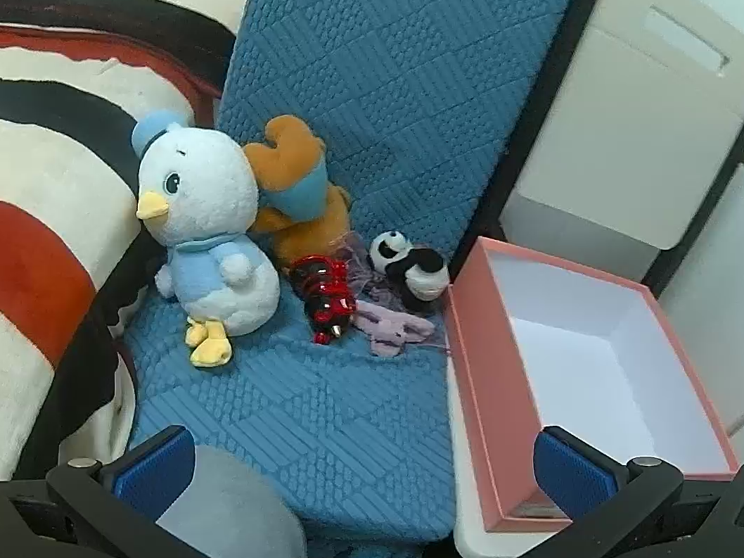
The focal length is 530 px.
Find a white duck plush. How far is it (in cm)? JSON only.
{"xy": [195, 207], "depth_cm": 49.9}
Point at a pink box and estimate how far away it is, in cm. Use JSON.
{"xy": [551, 340], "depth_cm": 72.2}
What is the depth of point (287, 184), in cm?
56.3
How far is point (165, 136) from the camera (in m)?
0.504
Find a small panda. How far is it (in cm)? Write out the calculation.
Location: (414, 270)
Opposite edges: (383, 232), (436, 297)
Size in pixels = sqrt((436 - 383)^2 + (297 - 232)^2) = 84 px
Physical size: about 10.7 cm
Depth = focal length * physical size / size in pixels = 530 * 10.7 / 84 = 67.5 cm
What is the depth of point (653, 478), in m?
0.084
